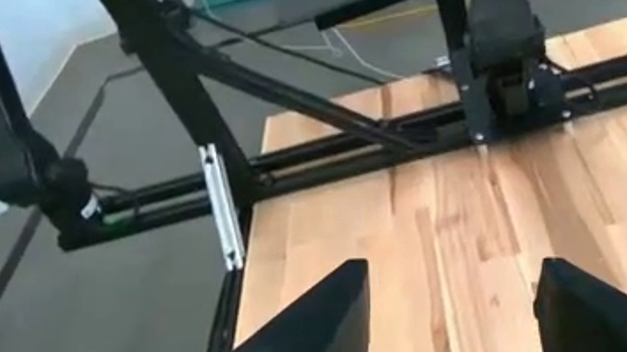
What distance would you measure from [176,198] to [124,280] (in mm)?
1363

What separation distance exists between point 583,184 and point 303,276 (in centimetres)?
32.8

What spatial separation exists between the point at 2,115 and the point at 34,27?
3.092 m

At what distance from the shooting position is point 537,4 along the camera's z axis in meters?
2.414

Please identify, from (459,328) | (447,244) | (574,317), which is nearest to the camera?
(574,317)

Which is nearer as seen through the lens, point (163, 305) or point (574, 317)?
point (574, 317)

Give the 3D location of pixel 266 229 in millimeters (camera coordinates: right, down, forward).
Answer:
(-55, 67, 733)

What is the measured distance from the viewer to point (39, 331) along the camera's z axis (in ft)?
6.756

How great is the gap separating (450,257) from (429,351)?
4.34 inches

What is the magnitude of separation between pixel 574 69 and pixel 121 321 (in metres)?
1.676

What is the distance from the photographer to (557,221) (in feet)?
1.876

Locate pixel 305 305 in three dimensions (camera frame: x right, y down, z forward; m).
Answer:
(-0.001, 0.019, 0.084)

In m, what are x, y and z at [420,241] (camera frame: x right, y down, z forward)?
(0.120, 0.073, 0.623)

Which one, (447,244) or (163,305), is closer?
(447,244)

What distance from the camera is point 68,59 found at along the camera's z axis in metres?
3.717

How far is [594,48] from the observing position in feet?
2.435

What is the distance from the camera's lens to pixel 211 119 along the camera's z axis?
2.276 feet

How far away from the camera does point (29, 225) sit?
8.394 feet

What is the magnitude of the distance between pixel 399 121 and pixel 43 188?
0.453m

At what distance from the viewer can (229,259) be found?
70.3 centimetres

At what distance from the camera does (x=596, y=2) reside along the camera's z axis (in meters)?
2.265

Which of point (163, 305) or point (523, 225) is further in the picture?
point (163, 305)

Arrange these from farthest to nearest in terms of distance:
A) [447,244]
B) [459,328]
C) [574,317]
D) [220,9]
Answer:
[220,9] > [447,244] > [459,328] > [574,317]
